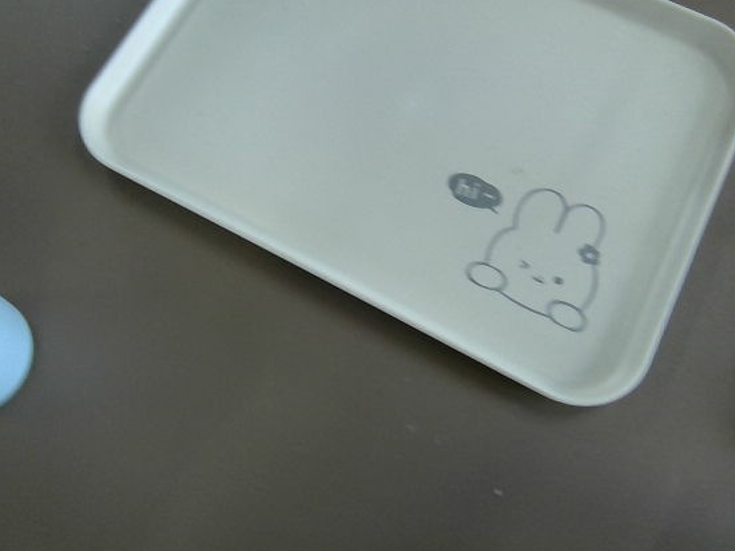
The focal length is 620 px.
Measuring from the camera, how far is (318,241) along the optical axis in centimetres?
31.0

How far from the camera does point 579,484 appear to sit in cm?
27.2

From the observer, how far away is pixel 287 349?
295mm

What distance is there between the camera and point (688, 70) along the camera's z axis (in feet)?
1.080

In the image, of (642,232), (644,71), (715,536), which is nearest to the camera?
(715,536)

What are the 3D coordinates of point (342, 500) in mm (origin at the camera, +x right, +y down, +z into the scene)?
(-11, 101, 274)

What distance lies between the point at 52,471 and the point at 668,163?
1.094 ft

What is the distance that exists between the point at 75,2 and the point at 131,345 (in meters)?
0.211

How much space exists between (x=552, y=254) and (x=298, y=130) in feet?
0.478

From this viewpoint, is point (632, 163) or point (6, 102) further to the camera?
point (6, 102)

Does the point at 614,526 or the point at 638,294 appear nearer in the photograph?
the point at 614,526

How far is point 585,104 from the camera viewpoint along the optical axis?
326 mm

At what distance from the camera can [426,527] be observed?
0.883 feet

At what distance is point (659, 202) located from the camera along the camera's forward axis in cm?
30.8

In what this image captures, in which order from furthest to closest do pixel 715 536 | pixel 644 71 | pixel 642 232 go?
pixel 644 71
pixel 642 232
pixel 715 536

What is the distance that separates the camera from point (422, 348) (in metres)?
0.293

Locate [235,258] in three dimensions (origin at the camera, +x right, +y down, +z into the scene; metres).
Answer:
(-0.066, -0.008, 0.310)

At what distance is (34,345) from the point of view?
30.1 cm

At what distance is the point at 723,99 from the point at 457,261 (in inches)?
6.48

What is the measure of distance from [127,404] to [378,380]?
4.70 inches

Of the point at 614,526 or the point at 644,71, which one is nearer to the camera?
the point at 614,526

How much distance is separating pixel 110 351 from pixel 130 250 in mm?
52

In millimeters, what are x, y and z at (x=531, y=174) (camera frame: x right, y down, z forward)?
(83, -51, 316)
